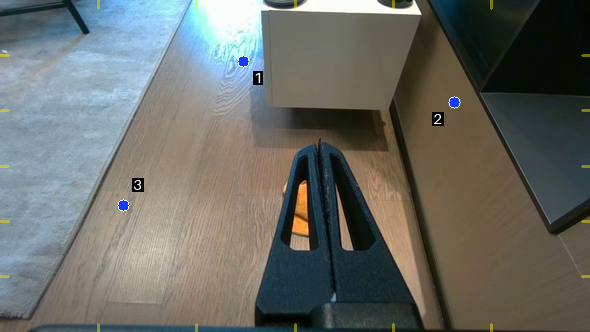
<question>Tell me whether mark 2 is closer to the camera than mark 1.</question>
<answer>yep</answer>
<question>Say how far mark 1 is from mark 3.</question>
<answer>74.3 centimetres</answer>
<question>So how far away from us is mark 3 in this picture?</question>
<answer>83.6 centimetres</answer>
